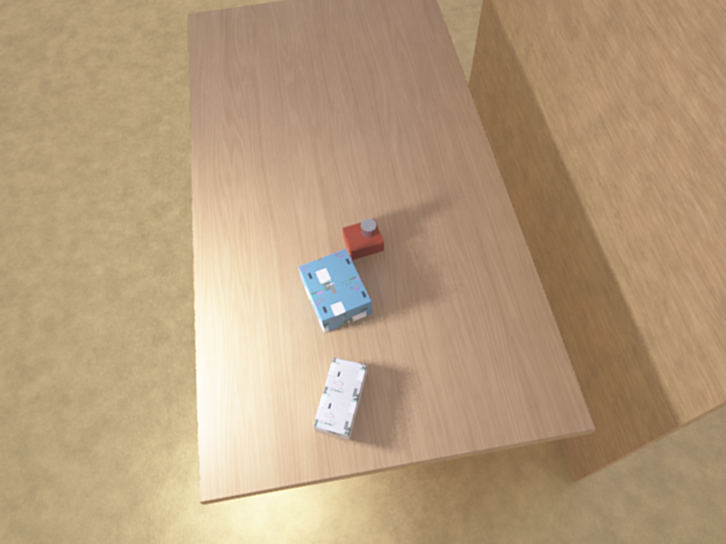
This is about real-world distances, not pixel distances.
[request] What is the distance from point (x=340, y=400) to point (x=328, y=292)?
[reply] about 205 millimeters
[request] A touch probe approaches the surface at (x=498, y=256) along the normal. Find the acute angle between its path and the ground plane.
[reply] about 90 degrees
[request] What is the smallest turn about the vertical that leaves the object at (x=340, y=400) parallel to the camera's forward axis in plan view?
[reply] about 18 degrees
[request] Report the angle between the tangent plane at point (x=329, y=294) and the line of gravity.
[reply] about 90 degrees
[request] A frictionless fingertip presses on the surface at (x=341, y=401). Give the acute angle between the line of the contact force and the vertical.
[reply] about 0 degrees
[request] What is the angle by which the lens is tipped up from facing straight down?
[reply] about 29 degrees
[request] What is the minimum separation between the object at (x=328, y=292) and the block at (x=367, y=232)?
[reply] about 10 millimeters
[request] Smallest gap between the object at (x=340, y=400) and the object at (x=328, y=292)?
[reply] about 67 millimeters
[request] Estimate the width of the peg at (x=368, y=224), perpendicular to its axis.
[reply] about 31 millimeters
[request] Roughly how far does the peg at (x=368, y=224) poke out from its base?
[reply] about 25 millimeters
